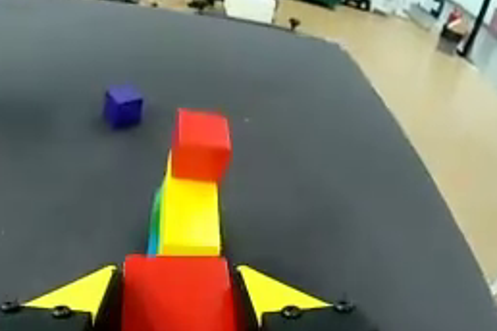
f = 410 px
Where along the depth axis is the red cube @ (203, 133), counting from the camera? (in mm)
236

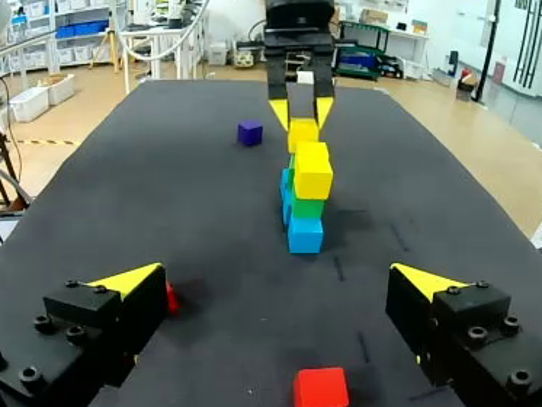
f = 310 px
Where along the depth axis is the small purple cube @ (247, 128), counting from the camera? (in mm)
478

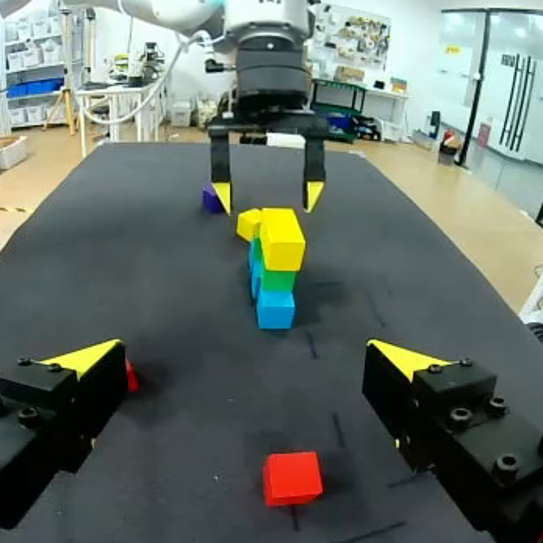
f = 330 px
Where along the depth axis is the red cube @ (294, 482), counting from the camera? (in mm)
150

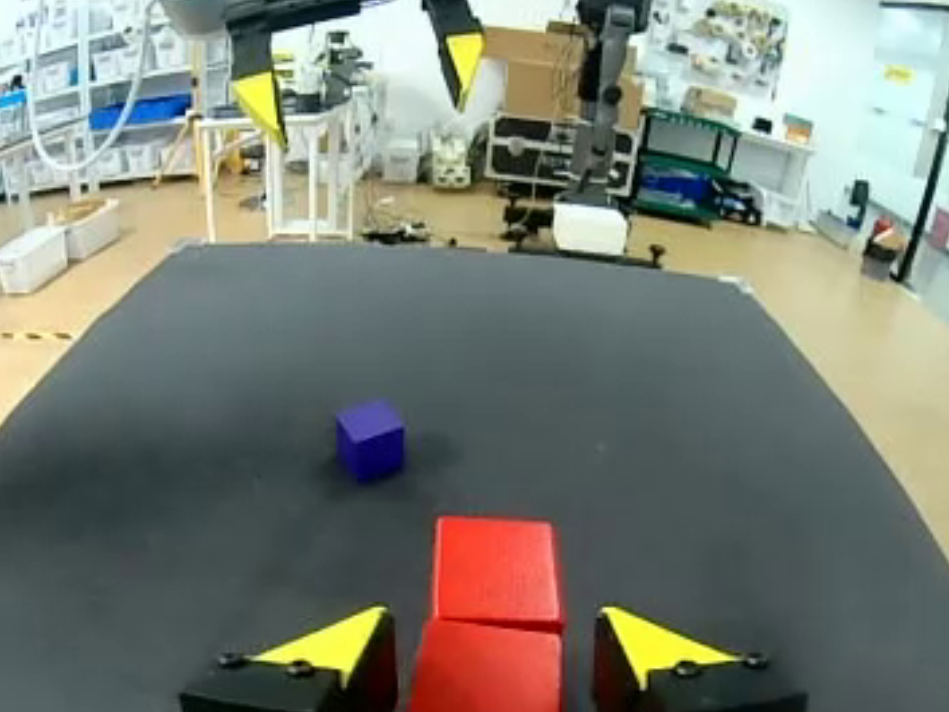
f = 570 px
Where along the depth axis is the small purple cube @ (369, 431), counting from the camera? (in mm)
304

